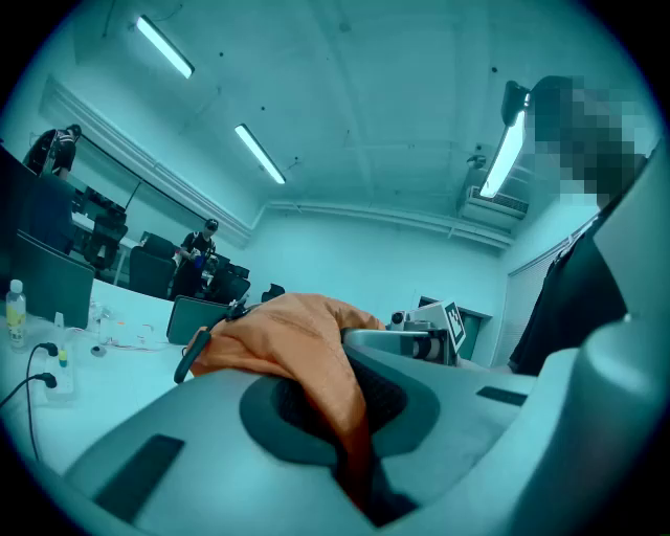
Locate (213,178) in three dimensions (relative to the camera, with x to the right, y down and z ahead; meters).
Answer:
(-2.301, -1.732, 2.335)

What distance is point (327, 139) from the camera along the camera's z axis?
2004mm

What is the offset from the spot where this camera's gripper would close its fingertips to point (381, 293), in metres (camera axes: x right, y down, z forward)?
(0.696, 0.309, 2.171)

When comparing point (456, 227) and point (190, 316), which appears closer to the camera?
point (190, 316)

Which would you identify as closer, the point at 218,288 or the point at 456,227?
the point at 456,227

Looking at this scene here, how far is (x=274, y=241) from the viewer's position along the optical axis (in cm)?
310.6

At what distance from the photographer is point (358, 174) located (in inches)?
95.12

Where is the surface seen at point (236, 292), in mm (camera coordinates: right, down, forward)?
(-1638, 390, 2391)

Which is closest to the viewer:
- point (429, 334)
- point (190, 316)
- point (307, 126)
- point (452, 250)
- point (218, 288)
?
point (429, 334)

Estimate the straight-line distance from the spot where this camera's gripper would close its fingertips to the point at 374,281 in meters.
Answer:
2.342

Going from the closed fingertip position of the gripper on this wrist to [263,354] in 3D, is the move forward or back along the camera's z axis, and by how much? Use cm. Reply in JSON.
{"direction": "back", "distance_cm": 3.7}

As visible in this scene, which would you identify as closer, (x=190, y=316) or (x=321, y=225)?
(x=190, y=316)

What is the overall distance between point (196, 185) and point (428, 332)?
11.841 feet

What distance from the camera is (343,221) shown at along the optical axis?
284.1cm

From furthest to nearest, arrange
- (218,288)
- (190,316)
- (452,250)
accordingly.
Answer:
(218,288) → (452,250) → (190,316)

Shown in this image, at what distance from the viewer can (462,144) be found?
136.1cm

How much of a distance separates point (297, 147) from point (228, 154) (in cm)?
153.9

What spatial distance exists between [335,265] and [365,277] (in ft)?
1.777

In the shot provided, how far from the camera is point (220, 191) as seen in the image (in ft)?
8.326

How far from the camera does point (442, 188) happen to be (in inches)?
81.34

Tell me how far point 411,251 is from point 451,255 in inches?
25.49

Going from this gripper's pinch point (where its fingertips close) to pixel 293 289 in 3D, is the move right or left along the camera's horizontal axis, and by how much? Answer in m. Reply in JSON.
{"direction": "left", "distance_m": 0.702}

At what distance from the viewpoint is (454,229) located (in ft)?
6.607

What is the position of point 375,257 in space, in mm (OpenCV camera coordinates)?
(658, -197, 2480)

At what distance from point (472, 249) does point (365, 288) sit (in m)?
1.877

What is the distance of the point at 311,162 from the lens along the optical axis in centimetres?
247.2

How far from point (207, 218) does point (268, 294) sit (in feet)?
7.755
